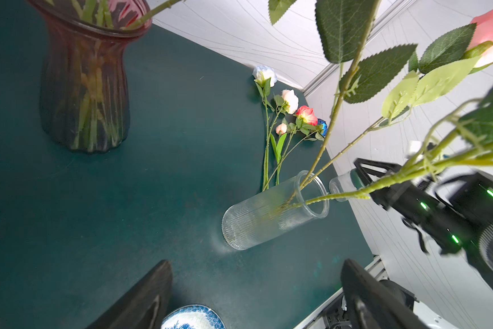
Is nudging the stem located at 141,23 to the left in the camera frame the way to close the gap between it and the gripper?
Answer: No
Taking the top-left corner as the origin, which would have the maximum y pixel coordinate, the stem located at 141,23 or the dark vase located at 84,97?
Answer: The dark vase
